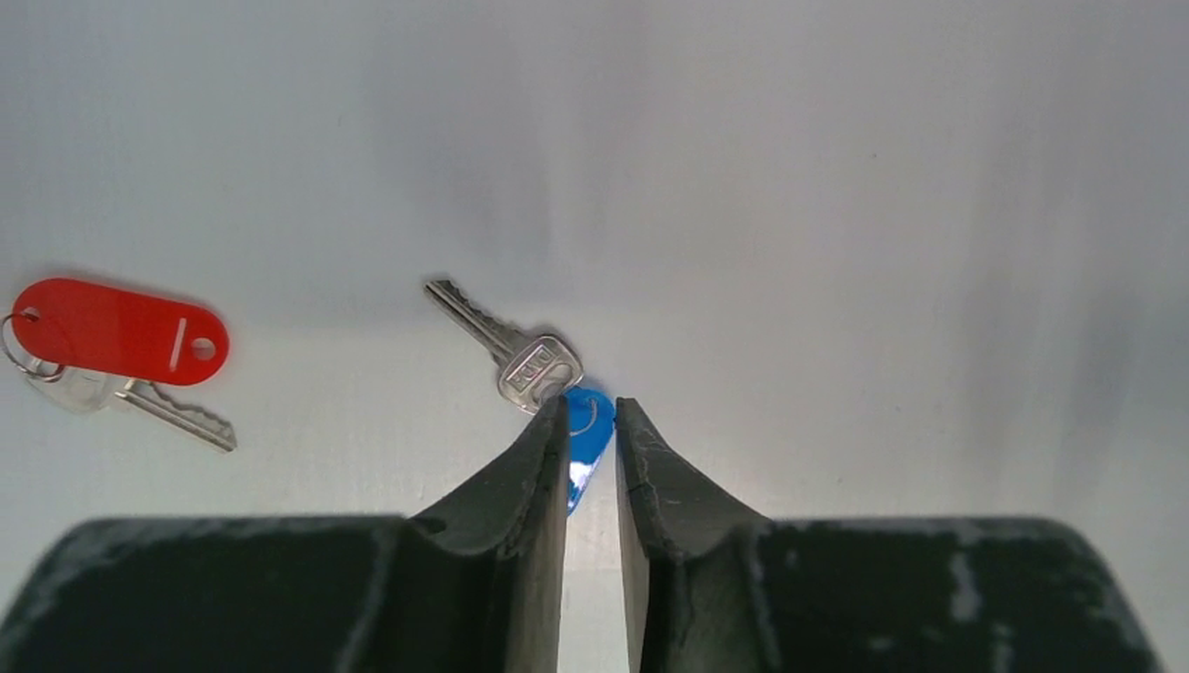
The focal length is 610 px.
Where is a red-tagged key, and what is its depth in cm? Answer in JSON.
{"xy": [89, 325], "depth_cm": 15.4}
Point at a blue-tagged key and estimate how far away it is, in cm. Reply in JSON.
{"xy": [592, 410], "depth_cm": 18.6}
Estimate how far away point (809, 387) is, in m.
0.20
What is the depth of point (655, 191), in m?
0.18
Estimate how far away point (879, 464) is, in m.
0.22
